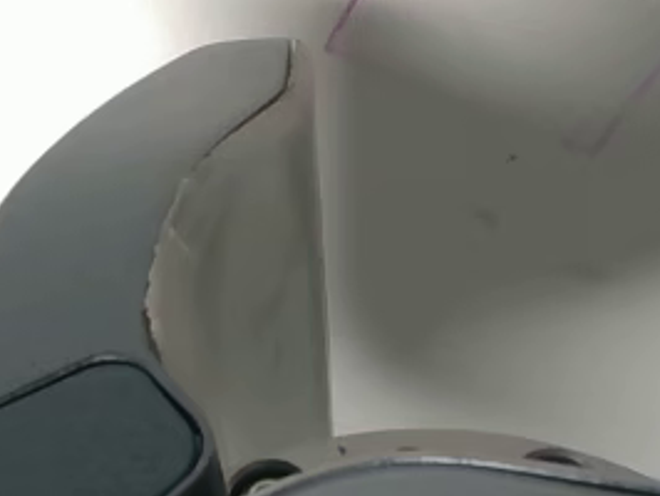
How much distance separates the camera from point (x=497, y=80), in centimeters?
Maybe 19.8 cm.
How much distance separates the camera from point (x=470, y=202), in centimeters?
Maybe 21.6 cm.
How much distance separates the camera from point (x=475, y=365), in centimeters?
Maybe 24.5 cm.
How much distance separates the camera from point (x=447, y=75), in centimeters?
Maybe 19.7 cm.
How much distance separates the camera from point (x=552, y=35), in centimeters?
Maybe 19.1 cm.
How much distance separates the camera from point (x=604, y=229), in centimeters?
Maybe 22.0 cm.
